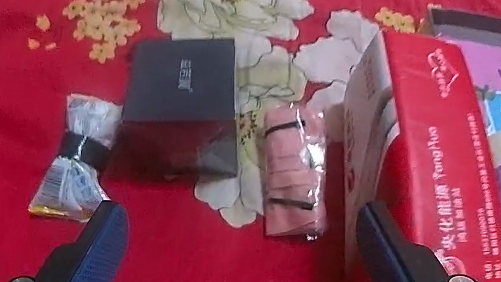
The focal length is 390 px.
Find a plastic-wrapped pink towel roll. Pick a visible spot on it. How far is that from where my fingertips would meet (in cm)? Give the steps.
Where the fingertips would meet: at (249, 212), depth ~ 12.9 cm
Plastic-wrapped pink towel roll: at (294, 140), depth ~ 27.0 cm
Ahead = object depth - fingertip depth = 27.0 - 12.9 = 14.1 cm
Right of the fingertips ~ 3.2 cm
Down from the fingertips ~ -1.1 cm
Straight-line distance = sqrt(ahead**2 + right**2 + down**2) = sqrt(14.1**2 + 3.2**2 + (-1.1)**2) = 14.5 cm
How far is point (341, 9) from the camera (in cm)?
37.1
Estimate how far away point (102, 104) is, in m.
0.289
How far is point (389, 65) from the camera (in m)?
0.225
